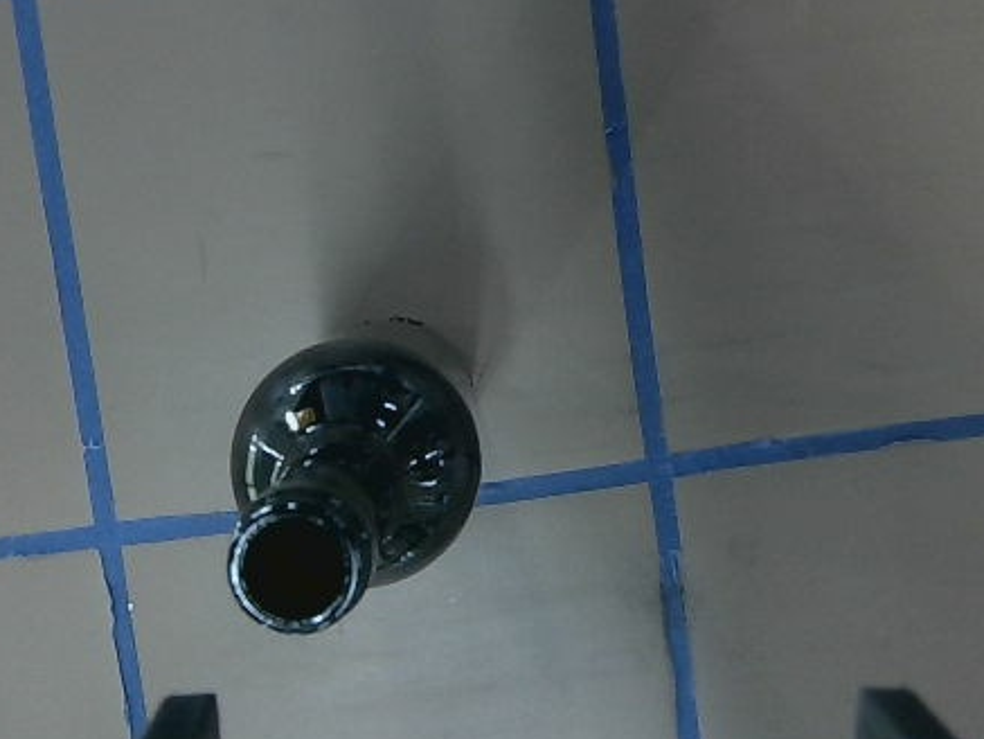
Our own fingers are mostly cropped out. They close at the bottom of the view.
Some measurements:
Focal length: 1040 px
measured fingertip distance to the bottle at (356, 440) - 0.118 m
